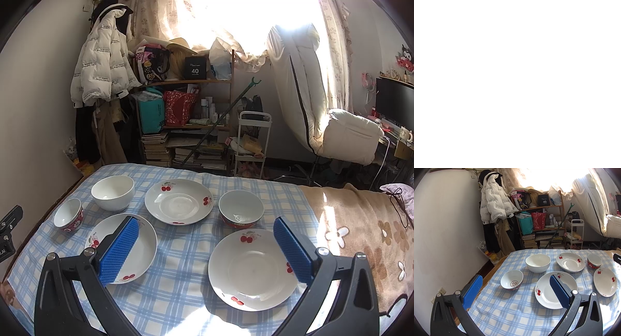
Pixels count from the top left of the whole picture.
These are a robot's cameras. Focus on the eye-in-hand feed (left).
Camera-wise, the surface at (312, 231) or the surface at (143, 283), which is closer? The surface at (143, 283).
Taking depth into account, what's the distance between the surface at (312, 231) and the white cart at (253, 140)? 754 mm.
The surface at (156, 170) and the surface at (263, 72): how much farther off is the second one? 381 mm.
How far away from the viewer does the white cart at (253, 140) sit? 988 mm.
